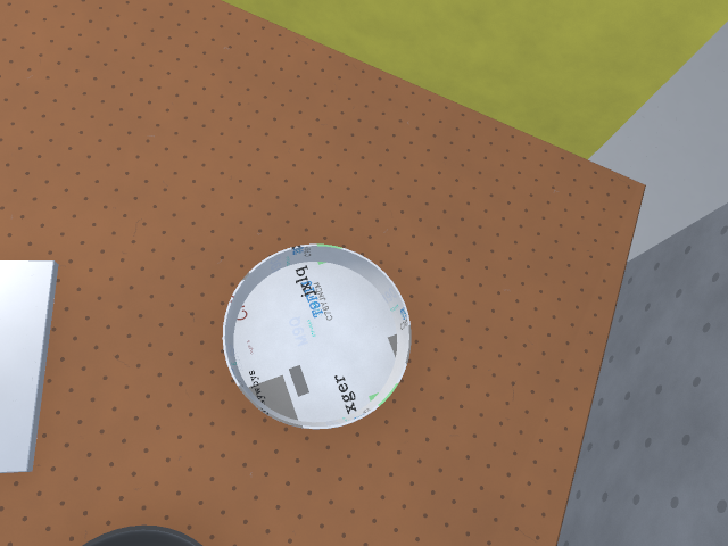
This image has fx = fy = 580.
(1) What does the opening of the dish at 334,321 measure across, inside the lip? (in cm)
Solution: 12.3 centimeters
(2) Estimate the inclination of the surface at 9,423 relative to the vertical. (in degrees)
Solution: 90°
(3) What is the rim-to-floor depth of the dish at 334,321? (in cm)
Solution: 2.1 centimeters
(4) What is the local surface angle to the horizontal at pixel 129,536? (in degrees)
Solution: 58°
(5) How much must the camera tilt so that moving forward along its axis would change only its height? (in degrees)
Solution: 21°
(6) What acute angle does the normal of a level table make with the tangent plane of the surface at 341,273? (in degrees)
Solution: 89°
